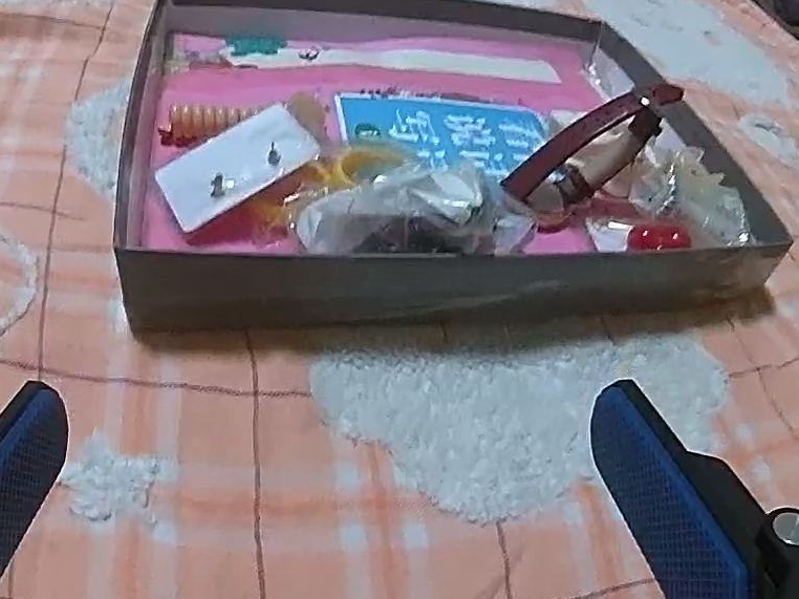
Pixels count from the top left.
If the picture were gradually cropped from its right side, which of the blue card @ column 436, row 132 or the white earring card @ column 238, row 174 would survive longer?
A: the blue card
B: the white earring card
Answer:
B
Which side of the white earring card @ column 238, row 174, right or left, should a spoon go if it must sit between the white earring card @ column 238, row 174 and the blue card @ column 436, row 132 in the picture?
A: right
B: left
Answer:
A
